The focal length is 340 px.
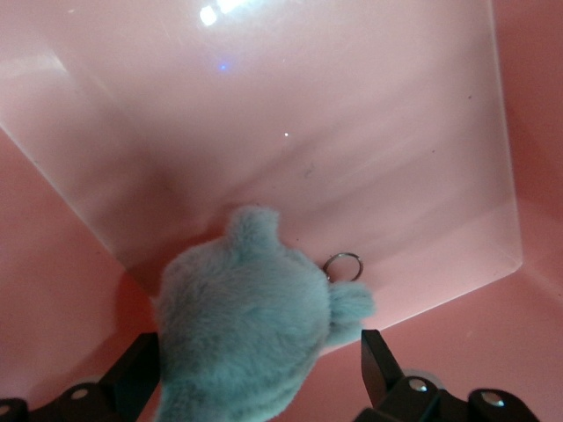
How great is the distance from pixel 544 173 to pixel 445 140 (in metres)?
0.048

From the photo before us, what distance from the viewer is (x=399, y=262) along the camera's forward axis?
0.206 m

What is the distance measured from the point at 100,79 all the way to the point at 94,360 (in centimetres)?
12.3

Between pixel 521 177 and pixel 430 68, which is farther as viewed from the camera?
pixel 521 177

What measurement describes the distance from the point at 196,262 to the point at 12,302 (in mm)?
70

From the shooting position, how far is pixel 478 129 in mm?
174

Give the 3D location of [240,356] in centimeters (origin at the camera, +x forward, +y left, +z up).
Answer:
(13.0, 1.6, -5.5)

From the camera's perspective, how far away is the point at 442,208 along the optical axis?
0.632 ft

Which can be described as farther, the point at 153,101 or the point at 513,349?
the point at 513,349

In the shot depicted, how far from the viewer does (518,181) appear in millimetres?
182

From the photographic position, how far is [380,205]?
7.34 inches

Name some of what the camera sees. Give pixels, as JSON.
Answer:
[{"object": "metal key ring", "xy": [342, 266]}]

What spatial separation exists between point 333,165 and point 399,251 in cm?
7.0

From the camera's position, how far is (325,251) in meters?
0.195

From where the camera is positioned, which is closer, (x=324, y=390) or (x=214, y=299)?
(x=214, y=299)

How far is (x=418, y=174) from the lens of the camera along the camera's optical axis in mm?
181

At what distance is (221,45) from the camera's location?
0.142 meters

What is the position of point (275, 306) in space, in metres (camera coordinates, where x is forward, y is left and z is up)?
(0.139, 0.003, -0.038)
